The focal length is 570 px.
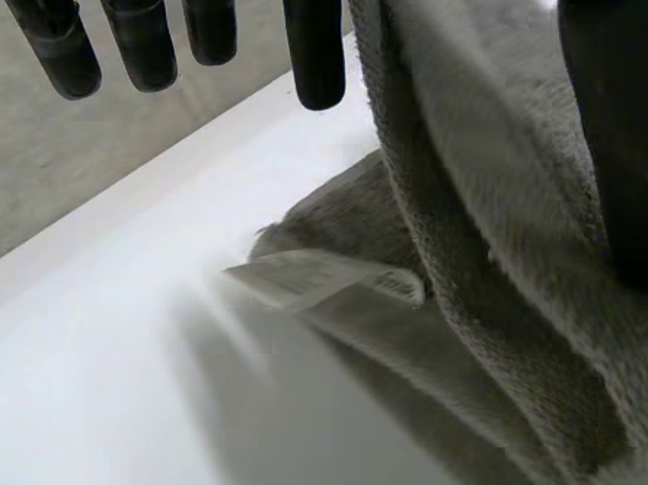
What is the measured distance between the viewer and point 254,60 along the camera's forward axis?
600mm

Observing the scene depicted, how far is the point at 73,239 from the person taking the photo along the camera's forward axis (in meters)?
0.504

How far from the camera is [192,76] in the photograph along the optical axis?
0.577 m

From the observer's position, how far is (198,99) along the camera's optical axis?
0.586 m

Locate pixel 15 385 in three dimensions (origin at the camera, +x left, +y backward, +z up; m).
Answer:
(0.201, -0.369, -0.093)

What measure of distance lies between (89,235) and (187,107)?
0.170 m

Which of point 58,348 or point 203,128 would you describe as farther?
point 203,128

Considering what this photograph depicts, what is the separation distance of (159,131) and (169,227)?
0.165 metres

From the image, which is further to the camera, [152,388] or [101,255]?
[101,255]

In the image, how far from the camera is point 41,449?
1.032 ft

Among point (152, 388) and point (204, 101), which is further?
point (204, 101)

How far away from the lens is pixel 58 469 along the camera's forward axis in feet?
0.978

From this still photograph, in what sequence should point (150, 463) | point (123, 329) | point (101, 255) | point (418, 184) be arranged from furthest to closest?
point (101, 255) > point (123, 329) > point (150, 463) > point (418, 184)

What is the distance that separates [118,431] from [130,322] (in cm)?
9.0

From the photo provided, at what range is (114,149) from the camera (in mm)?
561

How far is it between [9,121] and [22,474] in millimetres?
339

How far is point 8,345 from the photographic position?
0.408 metres

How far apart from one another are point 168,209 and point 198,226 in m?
0.055

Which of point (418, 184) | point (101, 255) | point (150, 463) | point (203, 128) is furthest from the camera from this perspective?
point (203, 128)

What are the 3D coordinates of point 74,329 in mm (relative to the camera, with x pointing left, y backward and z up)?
(172, -393, -60)

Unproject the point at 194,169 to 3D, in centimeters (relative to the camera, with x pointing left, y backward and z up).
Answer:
(11.8, -51.9, 6.6)

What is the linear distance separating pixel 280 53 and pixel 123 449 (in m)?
0.448

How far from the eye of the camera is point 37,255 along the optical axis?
0.510m
